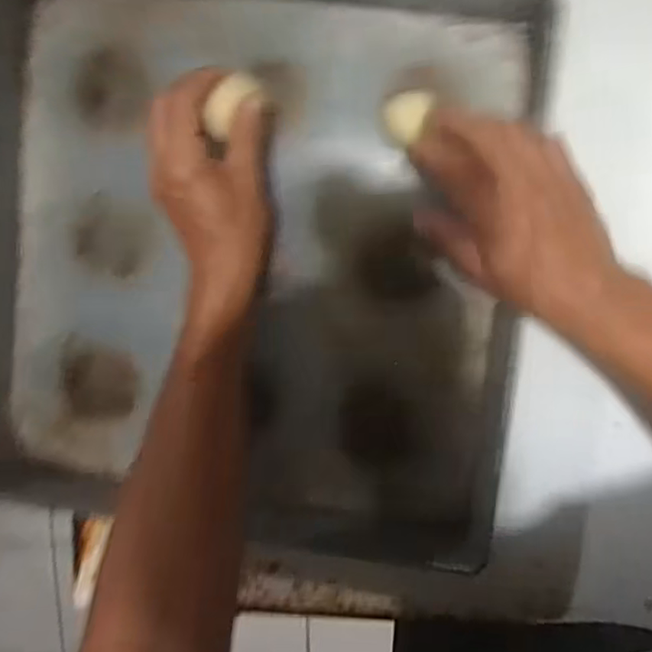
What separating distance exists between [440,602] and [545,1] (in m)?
0.509

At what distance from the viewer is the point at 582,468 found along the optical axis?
0.545 m

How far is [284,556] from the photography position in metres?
0.583

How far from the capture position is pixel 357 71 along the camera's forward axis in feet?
1.590

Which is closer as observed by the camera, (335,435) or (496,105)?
(496,105)

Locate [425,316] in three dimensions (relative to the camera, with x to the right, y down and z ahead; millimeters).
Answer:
(87, -10, 524)

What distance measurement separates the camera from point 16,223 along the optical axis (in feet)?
1.815

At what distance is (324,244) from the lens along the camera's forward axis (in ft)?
1.688

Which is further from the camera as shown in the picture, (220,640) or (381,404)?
(381,404)

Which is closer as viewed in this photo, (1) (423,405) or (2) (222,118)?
(2) (222,118)

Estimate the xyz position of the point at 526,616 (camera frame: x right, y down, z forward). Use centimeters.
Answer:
(17.7, 25.2, 55.4)

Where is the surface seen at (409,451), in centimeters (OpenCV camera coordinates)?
(7.4, 10.8, 54.5)

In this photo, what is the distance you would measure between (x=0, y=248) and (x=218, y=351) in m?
0.261

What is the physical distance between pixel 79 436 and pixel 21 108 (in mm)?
305

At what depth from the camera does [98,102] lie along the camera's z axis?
0.523 meters

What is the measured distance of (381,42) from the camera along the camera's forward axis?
0.475 metres

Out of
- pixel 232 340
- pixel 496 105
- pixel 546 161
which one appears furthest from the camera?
pixel 496 105

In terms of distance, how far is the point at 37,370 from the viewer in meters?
0.592

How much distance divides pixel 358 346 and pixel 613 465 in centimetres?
24.7

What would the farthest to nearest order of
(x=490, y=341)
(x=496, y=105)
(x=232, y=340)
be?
(x=490, y=341) > (x=496, y=105) > (x=232, y=340)

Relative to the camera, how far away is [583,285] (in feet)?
1.177

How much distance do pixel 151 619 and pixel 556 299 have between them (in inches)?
11.96

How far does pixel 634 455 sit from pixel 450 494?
6.40 inches
